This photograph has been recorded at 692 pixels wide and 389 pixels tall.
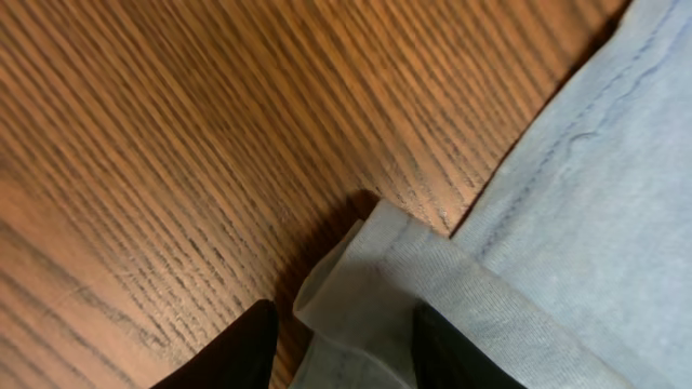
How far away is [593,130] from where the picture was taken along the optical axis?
0.10m

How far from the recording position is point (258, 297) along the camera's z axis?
101 mm

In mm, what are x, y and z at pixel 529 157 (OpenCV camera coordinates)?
(53, -11, 101)

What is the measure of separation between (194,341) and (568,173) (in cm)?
12.0

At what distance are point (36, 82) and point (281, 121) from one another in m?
0.07

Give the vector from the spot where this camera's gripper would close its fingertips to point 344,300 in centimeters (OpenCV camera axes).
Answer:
(0.0, -0.4, 0.4)

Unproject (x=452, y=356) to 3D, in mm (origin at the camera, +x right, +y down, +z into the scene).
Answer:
(20, 30, 66)

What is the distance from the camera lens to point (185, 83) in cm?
9.4

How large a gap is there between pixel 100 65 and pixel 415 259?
0.327ft

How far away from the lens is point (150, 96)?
0.307 ft

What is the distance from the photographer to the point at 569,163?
10.2 cm

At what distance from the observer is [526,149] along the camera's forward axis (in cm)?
10.1

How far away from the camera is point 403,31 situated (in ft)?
0.31

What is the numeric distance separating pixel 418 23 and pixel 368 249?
64 millimetres

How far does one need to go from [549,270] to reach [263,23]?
0.11 meters

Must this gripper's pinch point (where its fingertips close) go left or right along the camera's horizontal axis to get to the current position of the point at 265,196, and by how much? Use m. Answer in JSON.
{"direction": "left", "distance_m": 0.022}

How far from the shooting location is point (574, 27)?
9.9cm

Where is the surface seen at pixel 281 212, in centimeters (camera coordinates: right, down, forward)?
(-1.8, 0.5, 9.9)

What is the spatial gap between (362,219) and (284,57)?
4.9 centimetres

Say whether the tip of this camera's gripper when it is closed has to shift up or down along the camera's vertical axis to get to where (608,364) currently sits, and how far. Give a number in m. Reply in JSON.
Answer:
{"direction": "down", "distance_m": 0.019}

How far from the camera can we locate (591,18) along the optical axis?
99mm

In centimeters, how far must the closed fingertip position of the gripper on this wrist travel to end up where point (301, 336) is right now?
1.6
